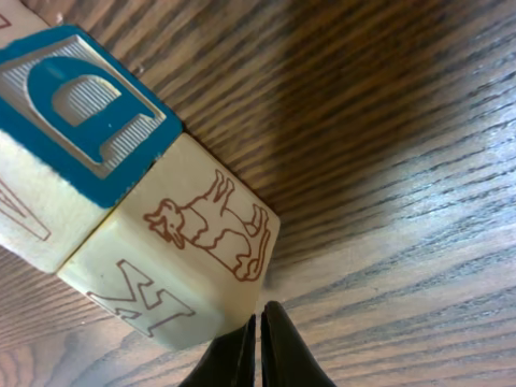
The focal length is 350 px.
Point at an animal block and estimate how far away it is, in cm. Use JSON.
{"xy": [169, 263], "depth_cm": 5.8}
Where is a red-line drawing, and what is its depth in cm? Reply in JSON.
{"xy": [200, 224], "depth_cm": 6.5}
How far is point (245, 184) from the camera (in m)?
0.08
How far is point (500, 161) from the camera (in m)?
0.07
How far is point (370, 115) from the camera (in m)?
0.07
